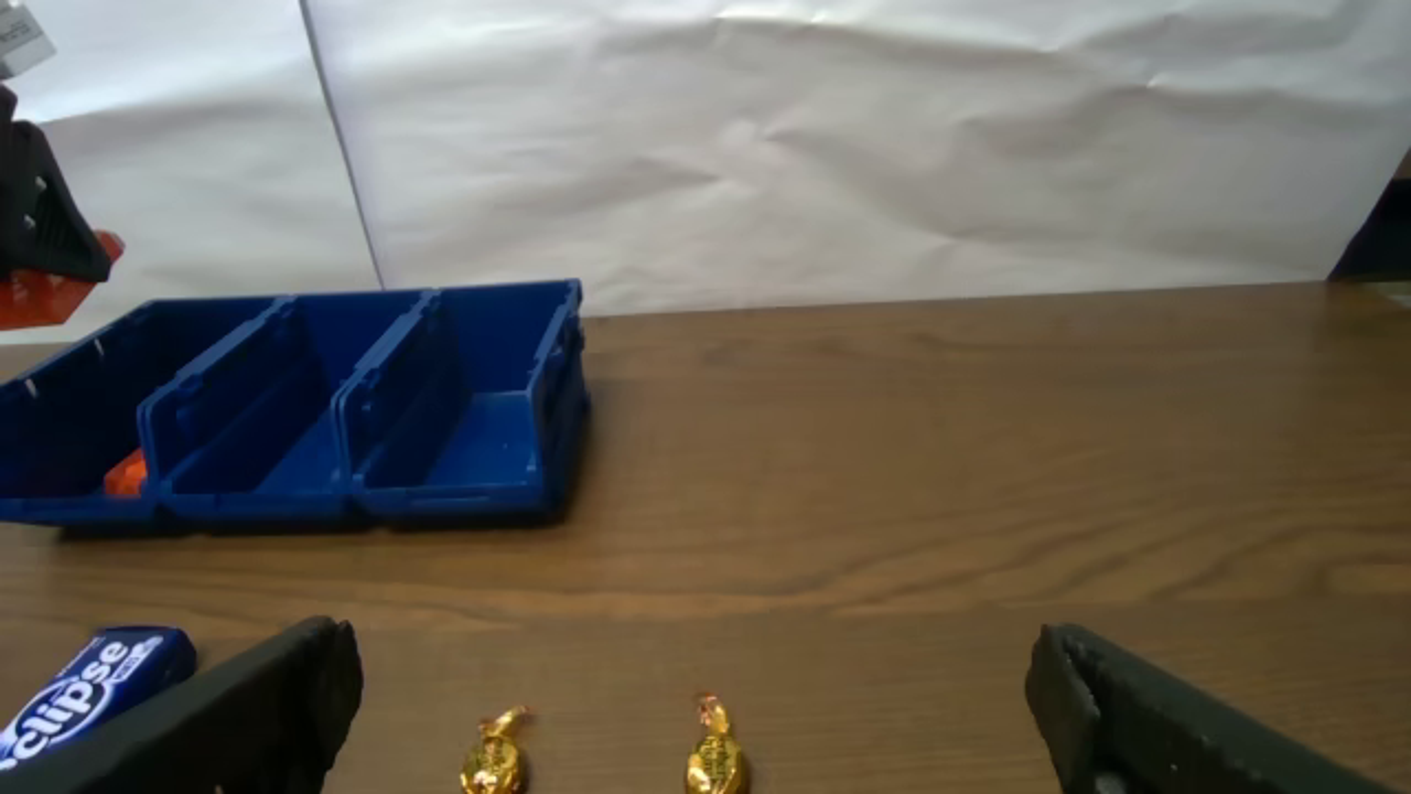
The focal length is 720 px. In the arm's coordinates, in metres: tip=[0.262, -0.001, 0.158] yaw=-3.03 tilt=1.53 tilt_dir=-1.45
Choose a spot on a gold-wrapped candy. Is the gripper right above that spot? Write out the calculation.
Gold-wrapped candy: pixel (717, 762)
Where the gripper would land: below the picture
Error right in the picture ≈ -0.007 m
Error up in the picture ≈ 0.081 m
Picture right, in the arm's axes = (cos(yaw), sin(yaw)) = (cos(-3.03), sin(-3.03)) = (-0.994, -0.111)
Picture up, in the arm's axes = (-sin(yaw), cos(yaw)) = (0.111, -0.994)
Move = error right × picture right + error up × picture up = -0.007 × (-0.994, -0.111) + 0.081 × (0.111, -0.994) = (0.016, -0.080) m
Goal = tip + move = (0.262, -0.001) + (0.016, -0.080) = (0.278, -0.081) m
Distance to move = √(0.016² + (-0.080)²) = 0.082 m
Lined up (within 0.02 m)? 0.082 ≥ 0.02, so no
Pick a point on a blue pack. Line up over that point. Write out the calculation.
Blue pack: pixel (135, 660)
Where the gripper would land: below the picture
Error right in the picture ≈ -0.239 m
Error up in the picture ≈ 0.118 m
Picture right, in the arm's axes = (cos(yaw), sin(yaw)) = (cos(-3.03), sin(-3.03)) = (-0.994, -0.111)
Picture up, in the arm's axes = (-sin(yaw), cos(yaw)) = (0.111, -0.994)
Move = error right × picture right + error up × picture up = -0.239 × (-0.994, -0.111) + 0.118 × (0.111, -0.994) = (0.251, -0.091) m
Goal = tip + move = (0.262, -0.001) + (0.251, -0.091) = (0.513, -0.092) m
Distance to move = √(0.251² + (-0.091)²) = 0.267 m
Lined up already (within 0.02 m)? 0.267 ≥ 0.02, so no
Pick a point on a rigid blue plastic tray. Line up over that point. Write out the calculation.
Rigid blue plastic tray: pixel (356, 404)
Where the gripper would land: below the picture
Error right in the picture ≈ -0.185 m
Error up in the picture ≈ 0.234 m
Picture right, in the arm's axes = (cos(yaw), sin(yaw)) = (cos(-3.03), sin(-3.03)) = (-0.994, -0.111)
Picture up, in the arm's axes = (-sin(yaw), cos(yaw)) = (0.111, -0.994)
Move = error right × picture right + error up × picture up = -0.185 × (-0.994, -0.111) + 0.234 × (0.111, -0.994) = (0.210, -0.212) m
Goal = tip + move = (0.262, -0.001) + (0.210, -0.212) = (0.472, -0.213) m
Distance to move = √(0.210² + (-0.212)²) = 0.298 m
Lined up already (within 0.02 m)? 0.298 ≥ 0.02, so no
